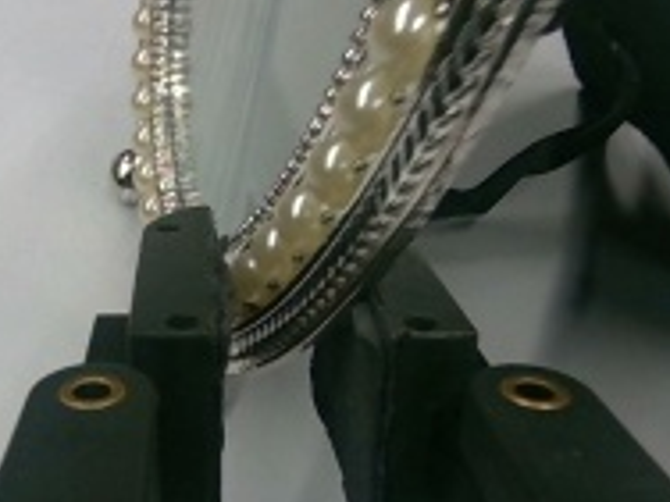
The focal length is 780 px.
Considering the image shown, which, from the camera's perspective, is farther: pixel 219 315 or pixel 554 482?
pixel 219 315

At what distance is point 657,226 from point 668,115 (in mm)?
39

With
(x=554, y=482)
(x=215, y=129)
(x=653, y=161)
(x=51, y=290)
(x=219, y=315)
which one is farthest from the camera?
(x=653, y=161)

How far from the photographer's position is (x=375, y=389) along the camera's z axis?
8.3cm

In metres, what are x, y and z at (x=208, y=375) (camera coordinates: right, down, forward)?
(-0.013, 0.013, 0.080)

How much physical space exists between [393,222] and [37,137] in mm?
142

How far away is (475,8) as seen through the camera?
0.071 m

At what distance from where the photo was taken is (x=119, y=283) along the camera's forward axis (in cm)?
16.0

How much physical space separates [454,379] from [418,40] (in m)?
0.034

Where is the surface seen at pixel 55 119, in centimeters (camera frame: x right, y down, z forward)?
(-7.4, -3.5, 19.8)

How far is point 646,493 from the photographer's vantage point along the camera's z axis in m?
0.065

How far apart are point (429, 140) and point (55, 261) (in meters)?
0.114

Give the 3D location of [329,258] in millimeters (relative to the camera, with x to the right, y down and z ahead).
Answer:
(-1, 1, 88)

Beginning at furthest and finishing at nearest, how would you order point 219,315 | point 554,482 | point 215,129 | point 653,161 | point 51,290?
point 653,161 → point 51,290 → point 215,129 → point 219,315 → point 554,482

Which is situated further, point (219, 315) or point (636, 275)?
point (636, 275)

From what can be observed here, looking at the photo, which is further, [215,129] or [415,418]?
[215,129]

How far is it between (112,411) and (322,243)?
0.101ft

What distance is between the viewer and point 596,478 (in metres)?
0.066

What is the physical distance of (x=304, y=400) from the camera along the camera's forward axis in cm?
14.0

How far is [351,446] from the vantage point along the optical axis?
0.300 ft

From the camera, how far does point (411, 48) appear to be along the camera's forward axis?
75 mm

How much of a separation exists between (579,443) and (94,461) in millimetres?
42

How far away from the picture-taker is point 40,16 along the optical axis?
0.763 feet
